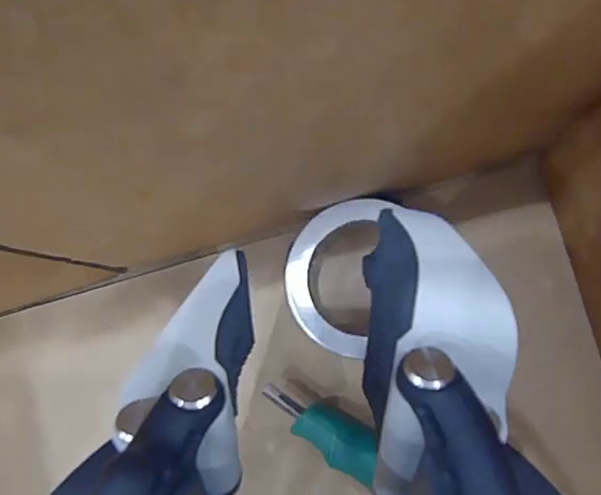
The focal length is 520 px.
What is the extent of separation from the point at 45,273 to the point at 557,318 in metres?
0.160

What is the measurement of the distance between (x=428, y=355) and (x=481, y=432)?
0.048 ft

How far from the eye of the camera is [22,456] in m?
0.187

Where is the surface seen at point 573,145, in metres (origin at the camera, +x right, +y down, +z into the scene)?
(0.080, -0.030, 0.147)

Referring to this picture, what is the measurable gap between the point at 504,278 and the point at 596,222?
0.116ft

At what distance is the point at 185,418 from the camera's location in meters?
0.082

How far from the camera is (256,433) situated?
17.5 centimetres

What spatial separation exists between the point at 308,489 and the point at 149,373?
0.098m

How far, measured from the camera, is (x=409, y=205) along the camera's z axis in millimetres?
176

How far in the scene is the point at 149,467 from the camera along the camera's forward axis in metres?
0.074

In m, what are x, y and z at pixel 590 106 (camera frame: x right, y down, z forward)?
(0.077, -0.038, 0.131)

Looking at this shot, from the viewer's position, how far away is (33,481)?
0.608 feet

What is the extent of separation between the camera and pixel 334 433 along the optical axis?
0.160 metres

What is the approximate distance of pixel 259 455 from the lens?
0.174m

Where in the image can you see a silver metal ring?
(304,297)
